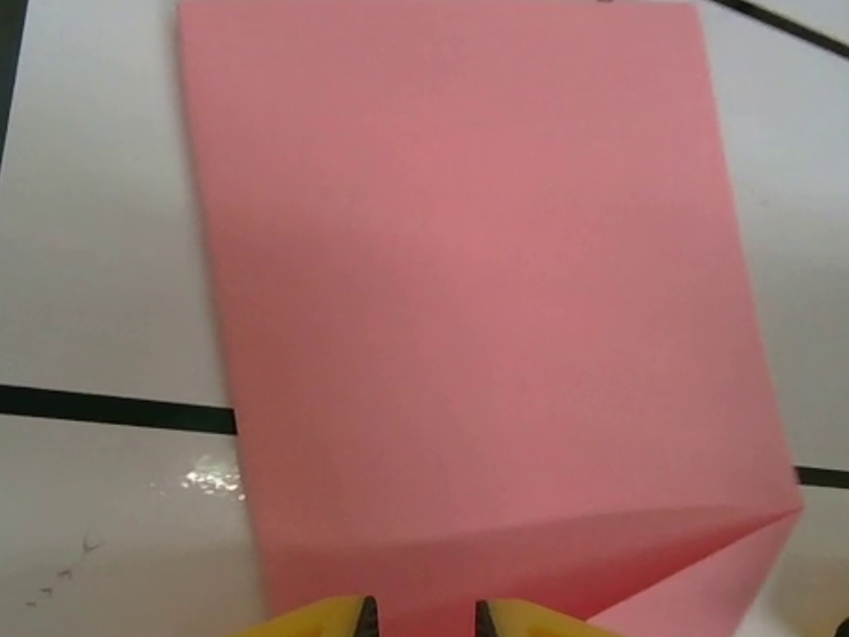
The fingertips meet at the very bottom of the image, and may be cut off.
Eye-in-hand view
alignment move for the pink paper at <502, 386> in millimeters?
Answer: Right: 13 mm, up: 10 mm
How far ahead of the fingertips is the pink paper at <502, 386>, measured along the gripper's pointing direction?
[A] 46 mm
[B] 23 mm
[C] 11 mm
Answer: A
